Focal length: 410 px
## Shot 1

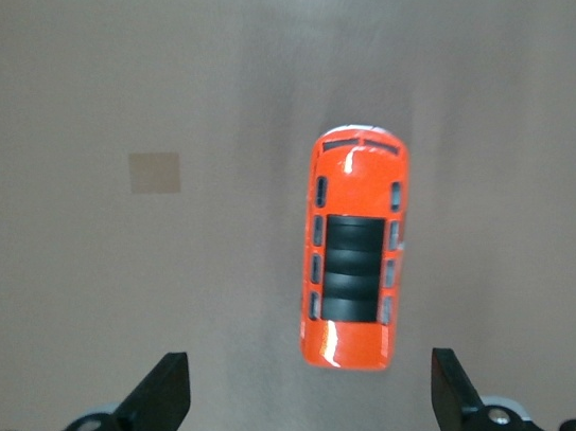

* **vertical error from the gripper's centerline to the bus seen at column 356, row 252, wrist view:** up 37mm
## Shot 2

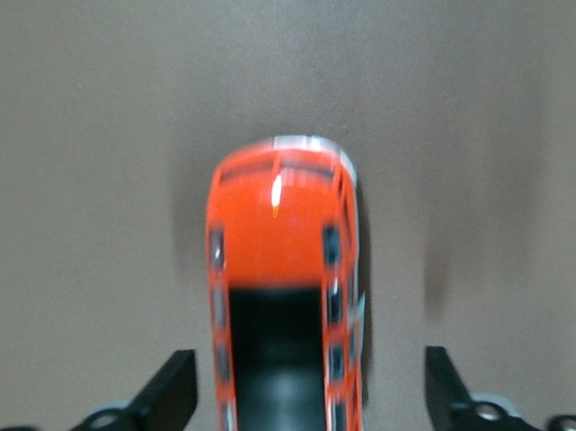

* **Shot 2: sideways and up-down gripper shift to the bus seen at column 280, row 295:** left 9mm and up 34mm
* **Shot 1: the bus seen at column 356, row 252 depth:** 190mm
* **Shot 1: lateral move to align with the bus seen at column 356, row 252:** right 18mm
